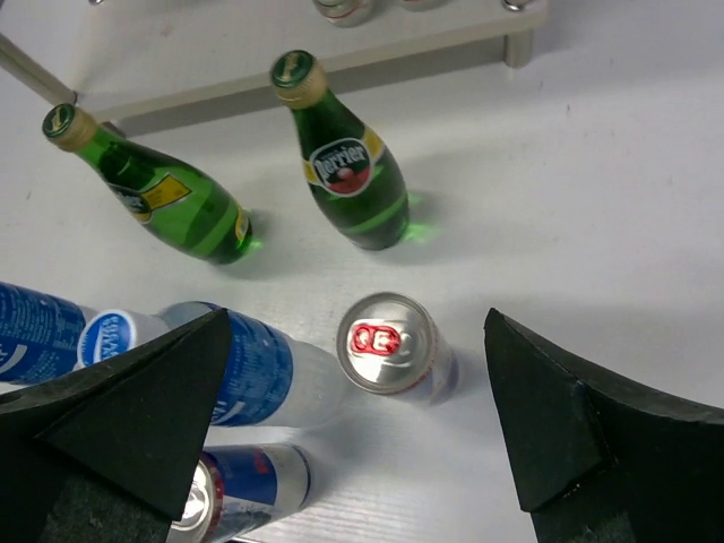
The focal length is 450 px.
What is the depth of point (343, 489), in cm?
33.0
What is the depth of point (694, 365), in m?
0.30
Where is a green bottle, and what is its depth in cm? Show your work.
Pixel: (179, 204)
Endpoints: (44, 120), (247, 247)
Apparent size = sqrt((247 - 44)^2 + (247 - 120)^2) = 239 px
Real size ≈ 18.0 cm
Depth = focal length * real size / apparent size = 450 * 18.0 / 239 = 33.9 cm
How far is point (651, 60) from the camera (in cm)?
37.8
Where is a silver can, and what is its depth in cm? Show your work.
Pixel: (393, 351)
Endpoints: (388, 395), (410, 299)
Apparent size = sqrt((410 - 388)^2 + (395 - 299)^2) = 98 px
Real size ≈ 4.8 cm
Depth = focal length * real size / apparent size = 450 * 4.8 / 98 = 22.0 cm
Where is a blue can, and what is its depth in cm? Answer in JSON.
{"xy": [41, 325], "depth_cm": 29.2}
